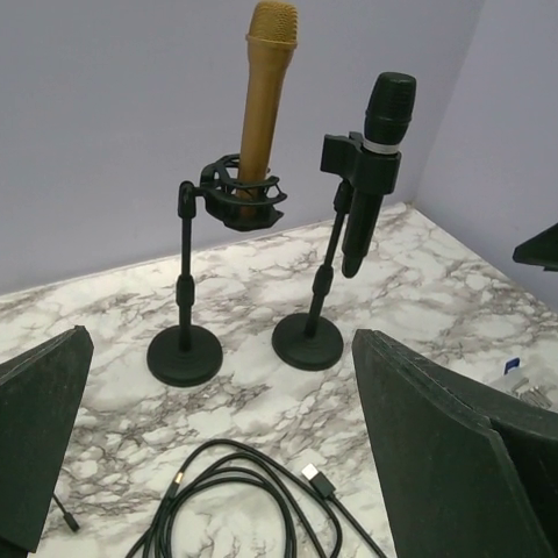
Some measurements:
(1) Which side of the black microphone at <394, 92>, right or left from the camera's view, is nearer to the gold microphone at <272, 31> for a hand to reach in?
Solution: Left
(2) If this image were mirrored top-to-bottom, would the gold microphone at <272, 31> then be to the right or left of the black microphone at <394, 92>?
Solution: Left
